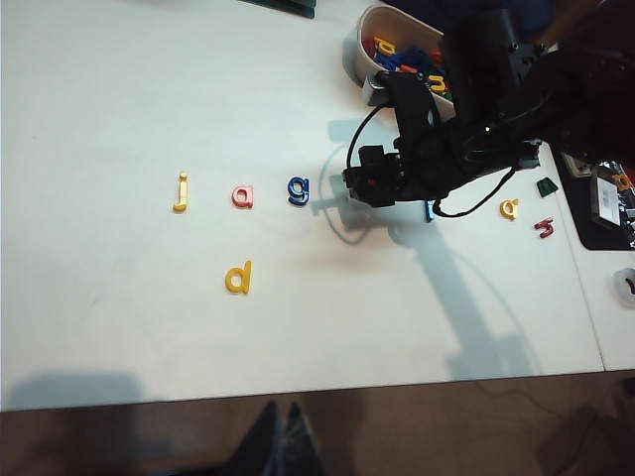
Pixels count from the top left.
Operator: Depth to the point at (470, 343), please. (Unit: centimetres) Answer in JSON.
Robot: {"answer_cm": 50.1}
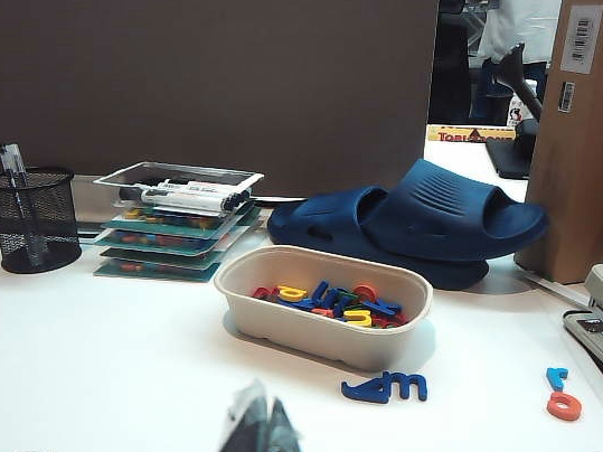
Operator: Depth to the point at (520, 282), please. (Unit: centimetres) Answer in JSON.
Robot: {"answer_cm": 55.0}
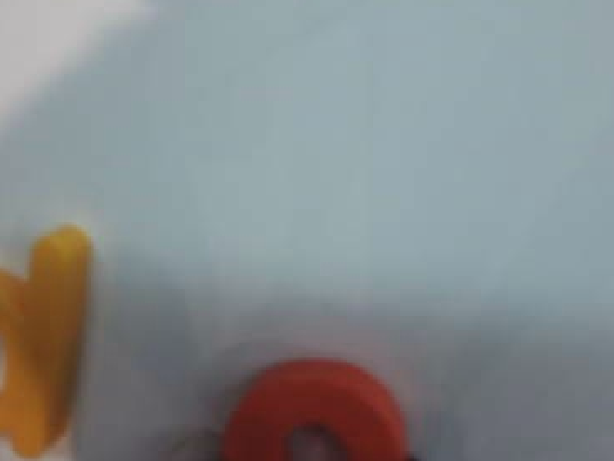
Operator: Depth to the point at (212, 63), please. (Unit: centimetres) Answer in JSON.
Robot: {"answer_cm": 9.5}
